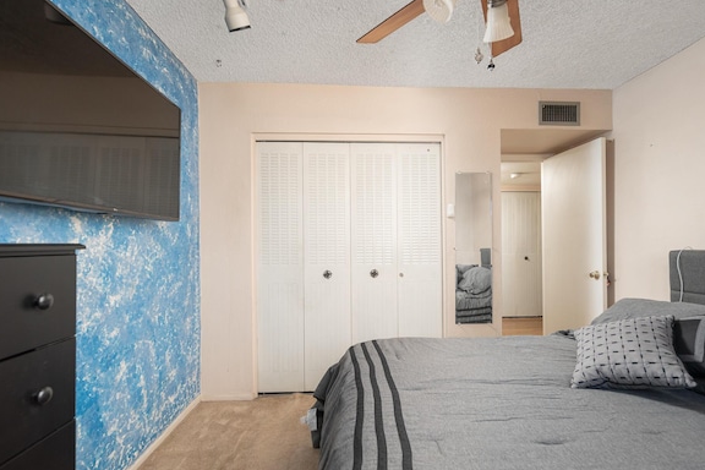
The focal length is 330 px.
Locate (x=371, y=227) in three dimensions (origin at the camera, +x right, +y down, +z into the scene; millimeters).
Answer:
(166, -67, 2865)

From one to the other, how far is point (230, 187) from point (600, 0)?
2668mm

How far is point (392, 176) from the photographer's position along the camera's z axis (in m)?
2.88

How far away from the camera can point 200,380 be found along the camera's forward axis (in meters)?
2.68

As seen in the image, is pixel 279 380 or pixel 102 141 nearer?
pixel 102 141

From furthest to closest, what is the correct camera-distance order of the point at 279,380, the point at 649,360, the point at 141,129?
1. the point at 279,380
2. the point at 141,129
3. the point at 649,360

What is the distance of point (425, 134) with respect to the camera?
2862mm

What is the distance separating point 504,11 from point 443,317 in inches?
87.5

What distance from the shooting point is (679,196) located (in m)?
2.24

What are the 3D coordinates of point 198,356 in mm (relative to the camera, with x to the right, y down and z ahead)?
(-1228, 977, 2682)

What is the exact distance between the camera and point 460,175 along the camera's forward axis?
2.87m

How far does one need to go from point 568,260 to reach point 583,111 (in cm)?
133

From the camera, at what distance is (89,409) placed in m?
1.51

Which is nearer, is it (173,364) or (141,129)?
(141,129)

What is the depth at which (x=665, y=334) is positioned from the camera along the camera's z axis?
1.36 meters

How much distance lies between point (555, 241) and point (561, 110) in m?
1.24

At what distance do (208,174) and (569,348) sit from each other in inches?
109

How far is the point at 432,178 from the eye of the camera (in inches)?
114

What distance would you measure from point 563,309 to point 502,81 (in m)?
2.16

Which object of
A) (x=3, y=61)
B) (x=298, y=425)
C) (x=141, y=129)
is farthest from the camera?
(x=298, y=425)

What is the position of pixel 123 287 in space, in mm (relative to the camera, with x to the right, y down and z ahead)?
(-1198, 273, 1764)

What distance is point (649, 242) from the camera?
2.49 m

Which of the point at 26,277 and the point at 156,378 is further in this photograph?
the point at 156,378
